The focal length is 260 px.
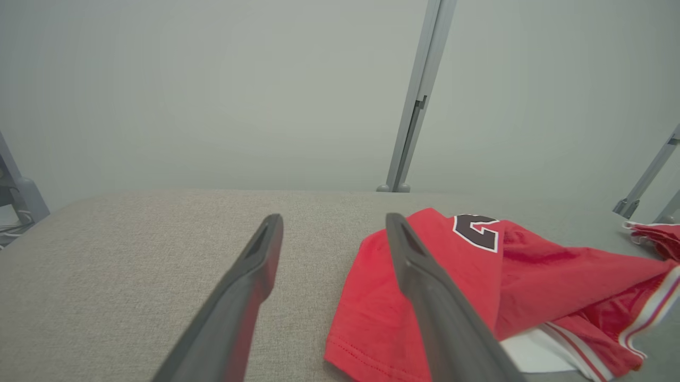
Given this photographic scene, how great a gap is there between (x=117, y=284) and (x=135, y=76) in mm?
516

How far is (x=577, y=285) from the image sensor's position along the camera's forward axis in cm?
22.8

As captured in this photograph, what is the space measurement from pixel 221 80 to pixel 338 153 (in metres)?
0.327

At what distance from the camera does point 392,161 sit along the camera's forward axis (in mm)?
764

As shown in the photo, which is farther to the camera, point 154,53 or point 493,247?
point 154,53

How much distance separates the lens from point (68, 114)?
0.553 m

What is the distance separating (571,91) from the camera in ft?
2.399

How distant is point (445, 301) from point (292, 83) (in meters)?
0.639

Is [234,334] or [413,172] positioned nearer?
[234,334]

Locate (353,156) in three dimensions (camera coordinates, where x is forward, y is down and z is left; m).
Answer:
(0.731, -0.131, -0.037)

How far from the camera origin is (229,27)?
532 millimetres

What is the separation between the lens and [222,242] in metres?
0.307

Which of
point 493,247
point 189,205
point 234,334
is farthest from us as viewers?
point 189,205

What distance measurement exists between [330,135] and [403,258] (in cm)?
63.9

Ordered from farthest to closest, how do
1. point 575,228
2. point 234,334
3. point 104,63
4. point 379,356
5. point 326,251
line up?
1. point 104,63
2. point 575,228
3. point 326,251
4. point 379,356
5. point 234,334

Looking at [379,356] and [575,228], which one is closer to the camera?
[379,356]

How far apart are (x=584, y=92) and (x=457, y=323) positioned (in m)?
1.033

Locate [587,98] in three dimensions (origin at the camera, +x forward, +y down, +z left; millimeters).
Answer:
(749, -314, -746)

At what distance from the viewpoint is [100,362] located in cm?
18.4

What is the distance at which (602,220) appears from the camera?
0.497m

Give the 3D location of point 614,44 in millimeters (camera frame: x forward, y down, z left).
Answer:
(673, -442, -765)

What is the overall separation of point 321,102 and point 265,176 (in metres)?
0.249

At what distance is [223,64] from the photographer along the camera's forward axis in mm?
566
